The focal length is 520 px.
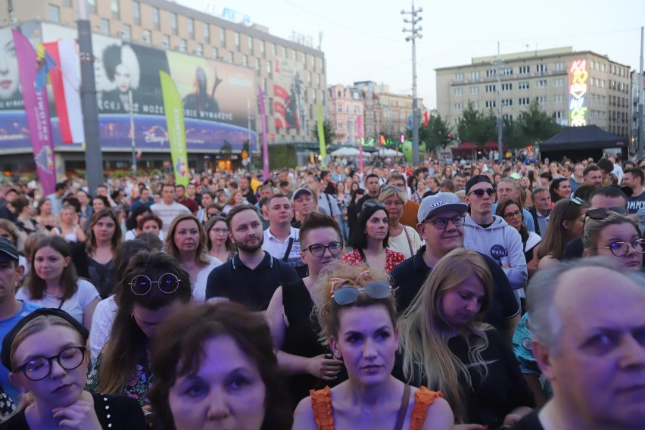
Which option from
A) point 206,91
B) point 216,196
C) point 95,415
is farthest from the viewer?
point 206,91

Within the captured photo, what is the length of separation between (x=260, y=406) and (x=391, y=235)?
4.17m

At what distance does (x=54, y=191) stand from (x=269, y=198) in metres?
7.54

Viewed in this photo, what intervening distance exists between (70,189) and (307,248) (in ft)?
39.3

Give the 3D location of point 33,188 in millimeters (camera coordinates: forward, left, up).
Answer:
(20953, 11558, 1076)

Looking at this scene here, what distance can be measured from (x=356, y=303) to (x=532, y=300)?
93 centimetres

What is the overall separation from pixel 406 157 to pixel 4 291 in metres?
53.5

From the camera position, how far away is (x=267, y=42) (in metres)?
76.0

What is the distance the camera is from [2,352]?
7.41ft

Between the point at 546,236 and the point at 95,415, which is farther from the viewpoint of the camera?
the point at 546,236

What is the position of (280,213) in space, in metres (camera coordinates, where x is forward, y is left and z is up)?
(5.88, 0.47, 0.02)

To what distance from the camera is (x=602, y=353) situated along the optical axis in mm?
1277

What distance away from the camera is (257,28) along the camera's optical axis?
77500 mm

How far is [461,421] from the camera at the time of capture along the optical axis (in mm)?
2494

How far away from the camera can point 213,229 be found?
6.23m

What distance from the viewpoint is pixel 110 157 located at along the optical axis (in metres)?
48.9

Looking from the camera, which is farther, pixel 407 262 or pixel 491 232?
pixel 491 232

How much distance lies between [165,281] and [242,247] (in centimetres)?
159

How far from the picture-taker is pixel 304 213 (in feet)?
23.4

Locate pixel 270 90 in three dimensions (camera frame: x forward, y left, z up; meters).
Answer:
(76.00, 7.53, 18.08)

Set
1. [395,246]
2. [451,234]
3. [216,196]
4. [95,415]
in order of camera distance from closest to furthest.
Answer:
[95,415] < [451,234] < [395,246] < [216,196]

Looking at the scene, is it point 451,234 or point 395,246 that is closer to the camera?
point 451,234

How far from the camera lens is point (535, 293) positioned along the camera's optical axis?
4.89 feet
